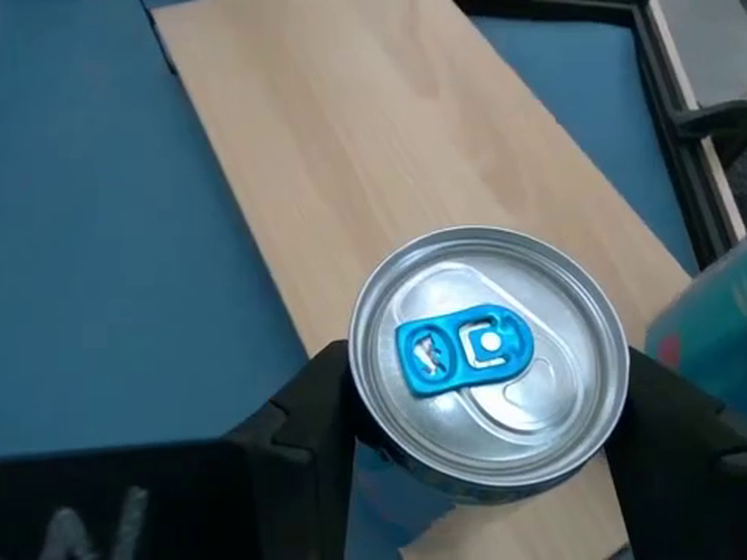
**Question:** Looking at the blue can, how wide is it?
**Answer:** 5 cm

**Question:** The blue can — depth?
**Answer:** 9 cm

